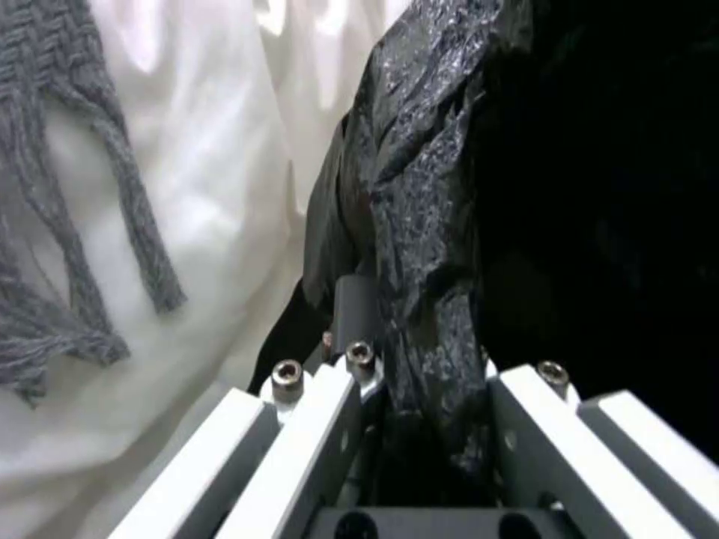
> The spot at x=210, y=377 is how far from the camera? A rough figure will do.
219 mm
> The spot at x=73, y=346 — depth? A rough figure will do.
155 mm
> camera to the spot at x=68, y=118 distance pls
A rough figure will do.
154 mm
